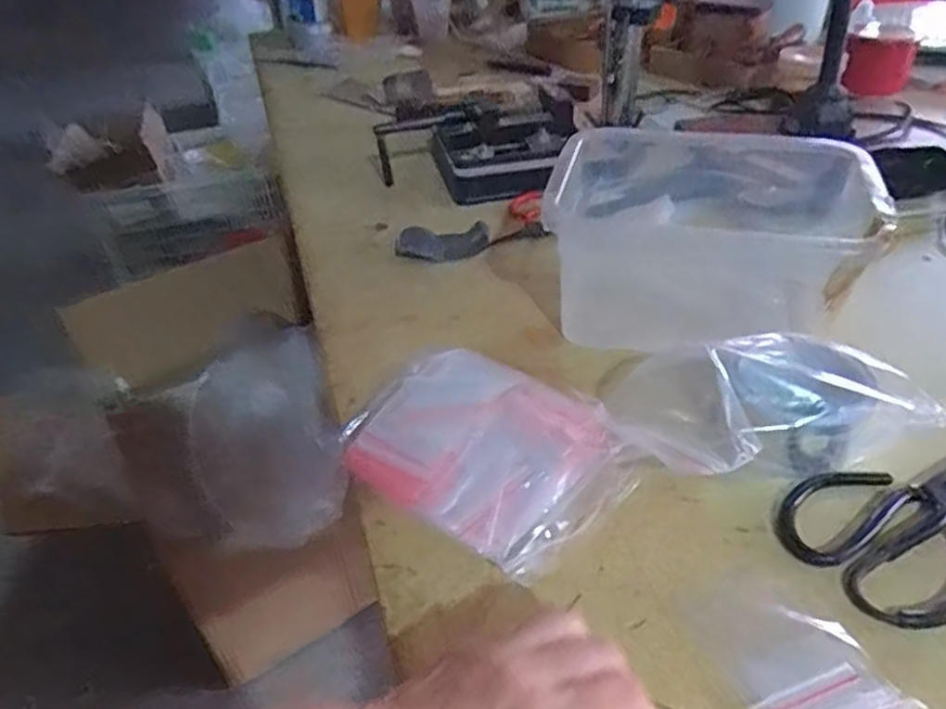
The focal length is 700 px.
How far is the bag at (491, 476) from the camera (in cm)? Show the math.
Edges: (388, 388), (598, 516)
Actual span ≈ 16.2 cm
Apparent span = √((598 - 388)² + (516 - 388)²) = 246 px
Depth = focal length × actual span / apparent span = 700 × 16.2 / 246 = 46.1 cm
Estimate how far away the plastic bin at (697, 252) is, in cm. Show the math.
Edges: (542, 222), (896, 222)
Actual span ≈ 29.4 cm
Apparent span = 896 - 542 = 354 px
Depth = focal length × actual span / apparent span = 700 × 29.4 / 354 = 58.1 cm
